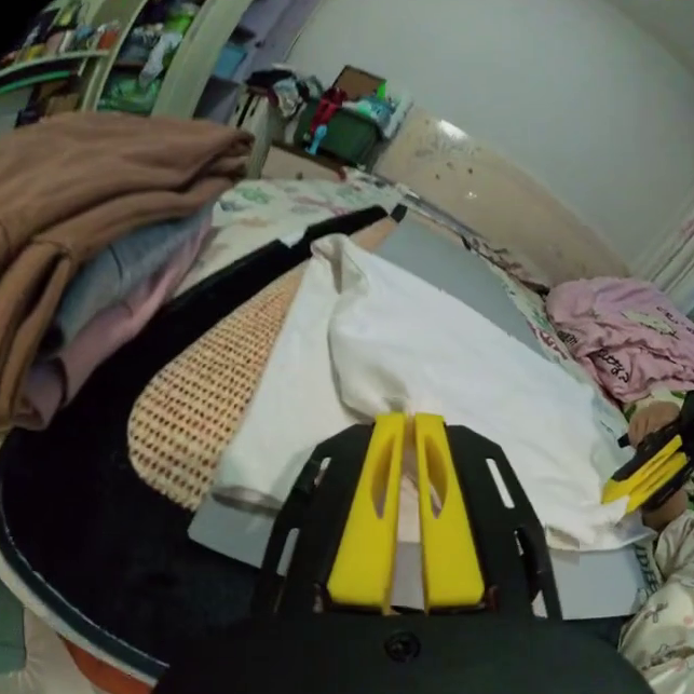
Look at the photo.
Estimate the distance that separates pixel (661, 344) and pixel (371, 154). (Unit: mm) ~2582 millimetres
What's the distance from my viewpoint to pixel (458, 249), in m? ~1.515 metres
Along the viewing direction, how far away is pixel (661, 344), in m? ~0.866 metres
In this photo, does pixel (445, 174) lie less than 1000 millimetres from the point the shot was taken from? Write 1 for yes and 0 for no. 0
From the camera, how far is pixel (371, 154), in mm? ~2476 millimetres
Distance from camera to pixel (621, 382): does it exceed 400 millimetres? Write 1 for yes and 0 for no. 1
